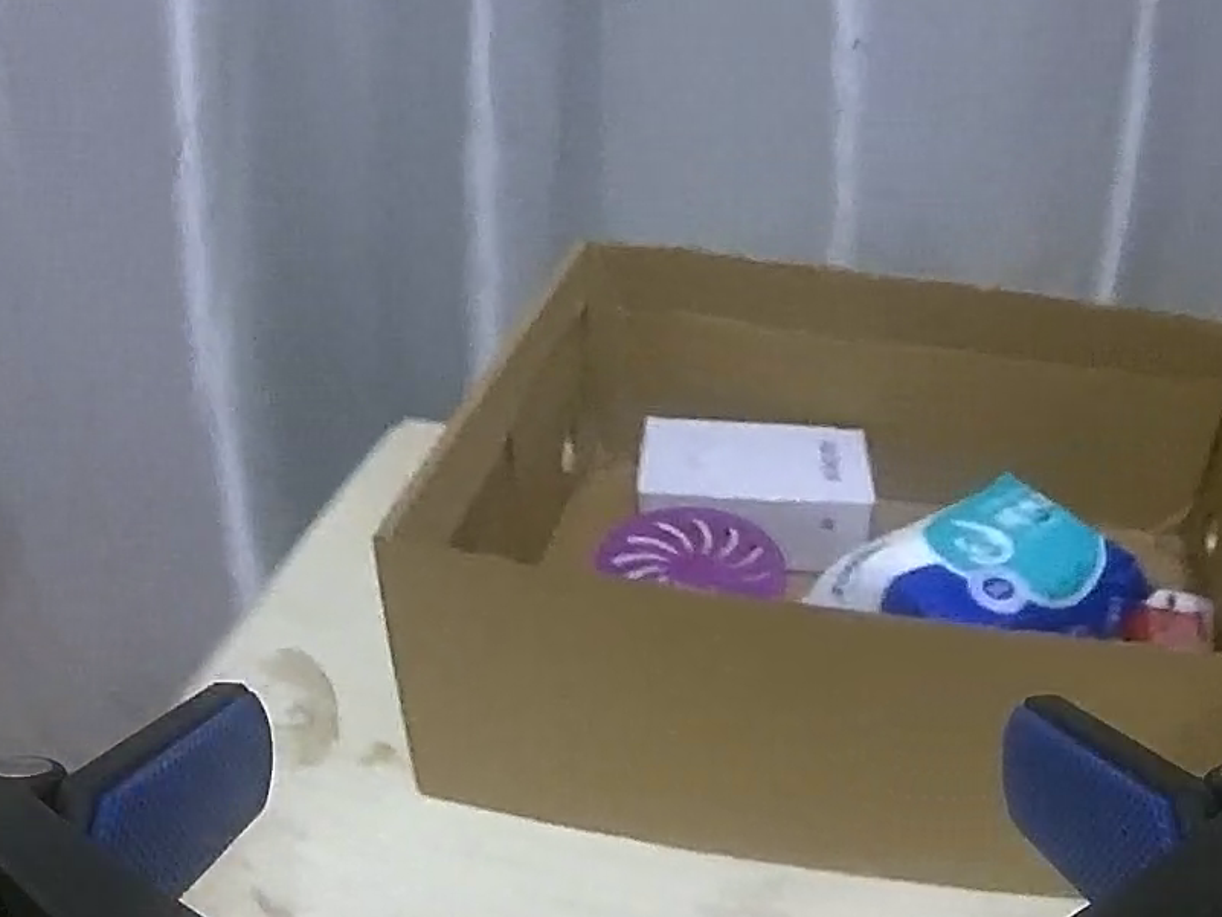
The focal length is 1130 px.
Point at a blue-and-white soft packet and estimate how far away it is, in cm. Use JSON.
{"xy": [987, 574], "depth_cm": 35.2}
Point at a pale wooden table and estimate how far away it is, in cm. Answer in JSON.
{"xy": [331, 803], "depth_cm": 36.1}
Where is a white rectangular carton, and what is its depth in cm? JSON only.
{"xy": [758, 482], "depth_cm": 42.4}
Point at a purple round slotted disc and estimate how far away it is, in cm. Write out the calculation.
Location: (693, 554)
Opposite edges: (606, 536), (785, 561)
Apparent size = sqrt((785 - 606)^2 + (561 - 536)^2) = 181 px
True size: about 6.3 cm
Distance = focal length * true size / apparent size = 1130 * 6.3 / 181 = 39.3 cm
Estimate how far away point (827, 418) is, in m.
0.452
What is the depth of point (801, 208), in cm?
51.1
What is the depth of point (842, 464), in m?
0.432
